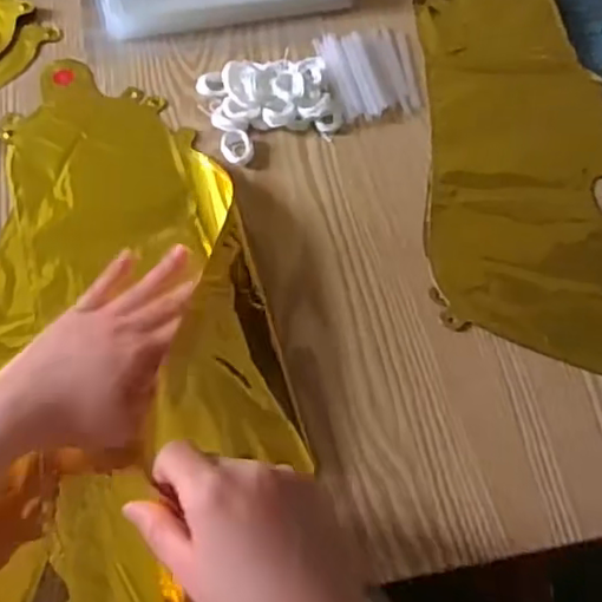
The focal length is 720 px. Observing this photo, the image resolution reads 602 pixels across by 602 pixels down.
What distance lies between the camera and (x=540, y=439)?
0.469 metres

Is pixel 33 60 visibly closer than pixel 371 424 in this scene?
No

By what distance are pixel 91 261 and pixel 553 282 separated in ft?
1.054

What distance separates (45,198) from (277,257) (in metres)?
0.172

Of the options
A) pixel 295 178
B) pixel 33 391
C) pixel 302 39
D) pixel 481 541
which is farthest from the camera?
pixel 302 39

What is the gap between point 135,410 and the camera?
403 millimetres

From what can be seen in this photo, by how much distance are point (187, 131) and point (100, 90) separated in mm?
80

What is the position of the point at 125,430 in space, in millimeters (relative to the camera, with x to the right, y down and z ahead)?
(-98, 71, 400)

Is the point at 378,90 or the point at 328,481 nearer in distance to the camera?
the point at 328,481

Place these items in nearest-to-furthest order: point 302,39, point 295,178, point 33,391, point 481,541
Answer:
point 33,391 < point 481,541 < point 295,178 < point 302,39

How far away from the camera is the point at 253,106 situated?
1.755ft

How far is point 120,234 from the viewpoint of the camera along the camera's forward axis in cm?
49.6

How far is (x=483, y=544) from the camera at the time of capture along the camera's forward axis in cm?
43.5

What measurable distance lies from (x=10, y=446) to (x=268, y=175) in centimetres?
26.3

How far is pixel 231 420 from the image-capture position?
0.412 m

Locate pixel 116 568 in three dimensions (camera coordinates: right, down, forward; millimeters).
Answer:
(-102, 145, 399)

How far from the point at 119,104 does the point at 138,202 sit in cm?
9.3

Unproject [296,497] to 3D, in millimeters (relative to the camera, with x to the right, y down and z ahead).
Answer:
(-3, 91, 342)

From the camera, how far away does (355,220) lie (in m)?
0.523

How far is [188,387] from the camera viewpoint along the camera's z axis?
405mm

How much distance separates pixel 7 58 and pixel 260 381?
1.116ft

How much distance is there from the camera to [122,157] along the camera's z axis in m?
0.522

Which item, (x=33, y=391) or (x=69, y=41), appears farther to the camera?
(x=69, y=41)
